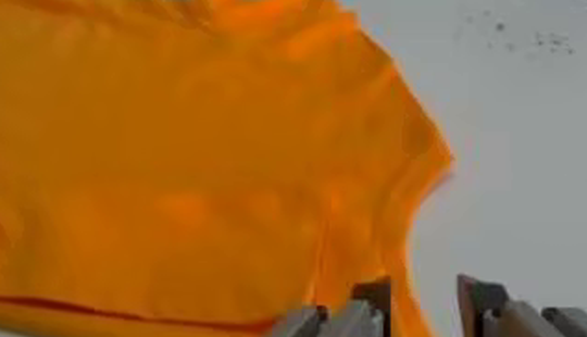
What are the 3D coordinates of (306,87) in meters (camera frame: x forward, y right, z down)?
(0.424, 0.011, -0.056)

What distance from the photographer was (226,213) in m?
0.315

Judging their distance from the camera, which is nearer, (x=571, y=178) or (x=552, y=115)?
(x=571, y=178)

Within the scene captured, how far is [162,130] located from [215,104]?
0.135 ft

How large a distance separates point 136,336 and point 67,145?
0.136 metres

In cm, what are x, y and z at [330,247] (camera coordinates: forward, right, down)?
(30.8, 2.0, 3.9)

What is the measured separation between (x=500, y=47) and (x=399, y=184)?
0.804 feet

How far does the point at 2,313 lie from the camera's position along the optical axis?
0.264 meters

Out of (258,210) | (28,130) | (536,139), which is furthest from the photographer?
(536,139)

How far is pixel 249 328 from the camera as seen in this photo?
26.7 centimetres

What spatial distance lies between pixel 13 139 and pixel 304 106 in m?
0.165

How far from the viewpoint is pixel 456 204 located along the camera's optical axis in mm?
344

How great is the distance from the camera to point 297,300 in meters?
0.277

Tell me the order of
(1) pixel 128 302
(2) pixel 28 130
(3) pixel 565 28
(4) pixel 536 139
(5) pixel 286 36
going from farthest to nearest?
1. (3) pixel 565 28
2. (5) pixel 286 36
3. (4) pixel 536 139
4. (2) pixel 28 130
5. (1) pixel 128 302

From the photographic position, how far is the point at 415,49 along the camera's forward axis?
496mm

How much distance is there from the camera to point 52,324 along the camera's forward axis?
0.859 feet

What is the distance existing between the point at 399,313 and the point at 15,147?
219 millimetres

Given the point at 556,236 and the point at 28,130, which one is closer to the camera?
the point at 556,236

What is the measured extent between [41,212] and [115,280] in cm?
5.5

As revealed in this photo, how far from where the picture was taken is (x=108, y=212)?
31.1cm

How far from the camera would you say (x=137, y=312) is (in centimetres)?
26.9

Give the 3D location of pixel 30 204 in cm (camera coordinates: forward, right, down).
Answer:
(30.8, -12.0, 1.6)

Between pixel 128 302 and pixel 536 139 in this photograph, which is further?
pixel 536 139
